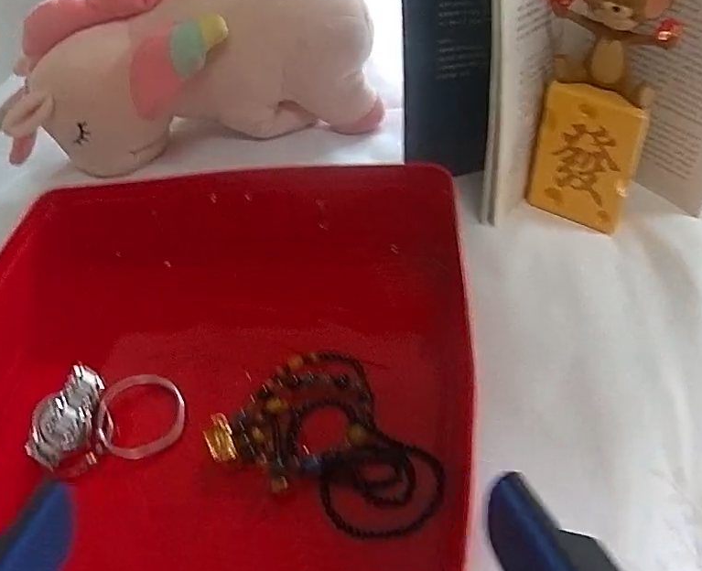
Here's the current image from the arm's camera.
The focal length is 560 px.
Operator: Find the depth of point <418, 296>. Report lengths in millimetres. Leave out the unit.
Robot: 313
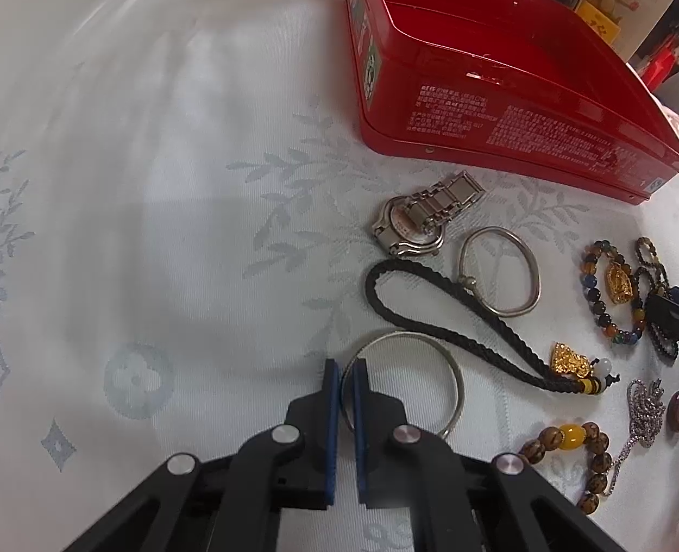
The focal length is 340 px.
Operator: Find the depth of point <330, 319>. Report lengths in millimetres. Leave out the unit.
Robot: 130
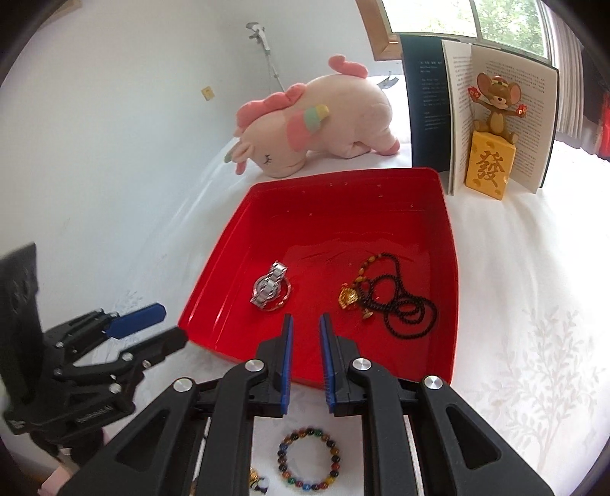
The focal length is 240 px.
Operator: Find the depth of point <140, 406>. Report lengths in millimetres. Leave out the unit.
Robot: 238
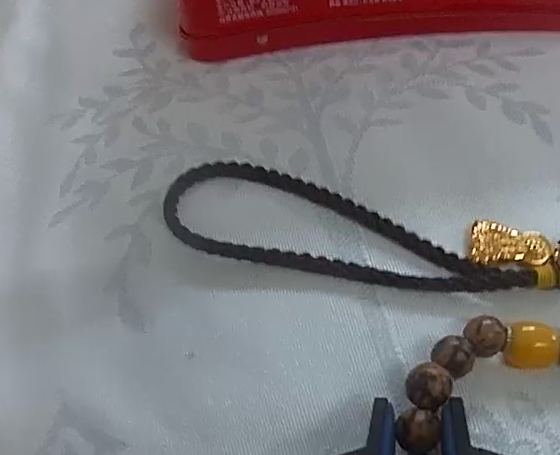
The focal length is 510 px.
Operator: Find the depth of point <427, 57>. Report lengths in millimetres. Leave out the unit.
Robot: 201
